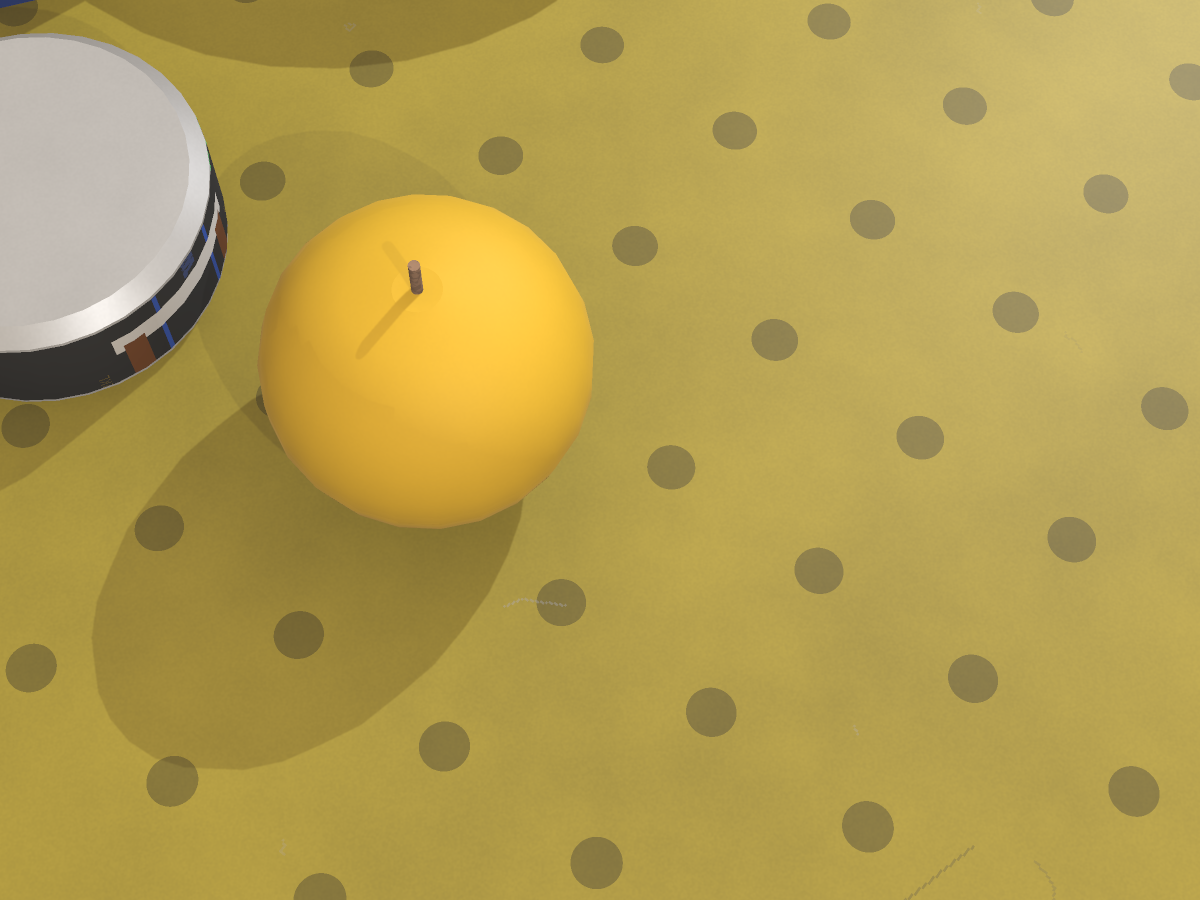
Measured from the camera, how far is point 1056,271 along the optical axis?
0.485 metres

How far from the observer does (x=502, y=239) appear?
0.415 meters

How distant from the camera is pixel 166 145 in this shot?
45.4 centimetres

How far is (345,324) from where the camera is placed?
1.319 feet

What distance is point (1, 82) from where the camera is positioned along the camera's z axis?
459 millimetres

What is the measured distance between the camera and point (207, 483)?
0.458 metres

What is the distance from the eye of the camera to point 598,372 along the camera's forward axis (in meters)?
0.471

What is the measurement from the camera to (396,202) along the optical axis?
0.422m

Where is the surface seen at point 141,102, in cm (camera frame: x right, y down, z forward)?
(-10.7, -8.1, 45.8)

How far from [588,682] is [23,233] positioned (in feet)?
0.536

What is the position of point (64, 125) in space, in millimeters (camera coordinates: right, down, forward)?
(-124, -75, 455)

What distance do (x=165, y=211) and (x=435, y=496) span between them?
0.097 m

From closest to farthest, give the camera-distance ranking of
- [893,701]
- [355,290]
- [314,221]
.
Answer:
[355,290] < [893,701] < [314,221]

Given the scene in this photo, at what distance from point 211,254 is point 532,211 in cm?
8.0

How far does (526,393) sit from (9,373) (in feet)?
0.414

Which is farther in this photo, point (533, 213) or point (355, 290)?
point (533, 213)

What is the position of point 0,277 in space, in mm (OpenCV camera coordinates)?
(-134, -39, 439)

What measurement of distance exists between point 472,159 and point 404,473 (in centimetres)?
11.8

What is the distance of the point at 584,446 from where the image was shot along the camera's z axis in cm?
46.4

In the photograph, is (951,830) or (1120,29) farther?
(1120,29)

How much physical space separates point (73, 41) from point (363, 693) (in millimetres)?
169

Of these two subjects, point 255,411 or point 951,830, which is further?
point 255,411

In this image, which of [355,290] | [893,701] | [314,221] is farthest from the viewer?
[314,221]
